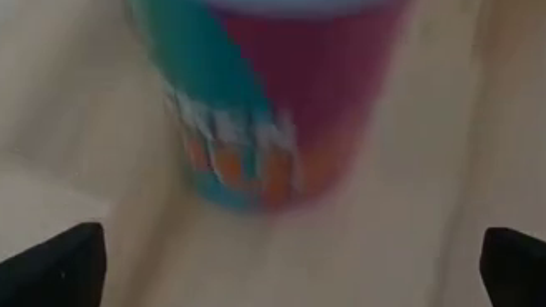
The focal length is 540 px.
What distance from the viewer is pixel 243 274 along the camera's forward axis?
5.77 inches

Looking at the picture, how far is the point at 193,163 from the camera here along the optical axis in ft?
0.484

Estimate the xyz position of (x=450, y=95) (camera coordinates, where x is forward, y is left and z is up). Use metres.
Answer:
(0.178, -0.058, 0.019)

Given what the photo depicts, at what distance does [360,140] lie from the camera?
16.4 centimetres

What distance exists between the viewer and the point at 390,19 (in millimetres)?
104

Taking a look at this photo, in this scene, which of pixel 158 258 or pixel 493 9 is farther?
pixel 493 9

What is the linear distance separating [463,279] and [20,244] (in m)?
0.124

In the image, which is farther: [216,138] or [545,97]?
[545,97]

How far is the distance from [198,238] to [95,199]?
3.3 centimetres

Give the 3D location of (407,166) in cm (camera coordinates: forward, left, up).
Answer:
(16.4, -4.1, -0.4)

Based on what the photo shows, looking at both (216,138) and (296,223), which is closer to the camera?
(216,138)

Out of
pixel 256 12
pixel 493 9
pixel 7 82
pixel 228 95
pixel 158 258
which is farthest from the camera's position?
pixel 493 9

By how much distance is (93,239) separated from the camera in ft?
0.319

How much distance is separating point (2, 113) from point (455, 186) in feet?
0.468

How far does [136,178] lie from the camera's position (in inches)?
6.26

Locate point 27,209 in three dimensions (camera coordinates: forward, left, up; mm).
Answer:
(153, 71, -16)

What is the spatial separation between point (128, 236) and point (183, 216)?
1.6 cm

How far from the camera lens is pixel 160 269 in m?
0.146

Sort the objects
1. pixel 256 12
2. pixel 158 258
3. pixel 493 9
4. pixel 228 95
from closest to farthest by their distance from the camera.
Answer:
pixel 256 12 < pixel 228 95 < pixel 158 258 < pixel 493 9

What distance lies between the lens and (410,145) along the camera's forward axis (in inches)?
6.62

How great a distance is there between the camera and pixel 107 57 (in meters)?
0.181

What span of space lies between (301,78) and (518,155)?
0.317ft

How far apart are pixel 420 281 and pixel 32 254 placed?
102 millimetres
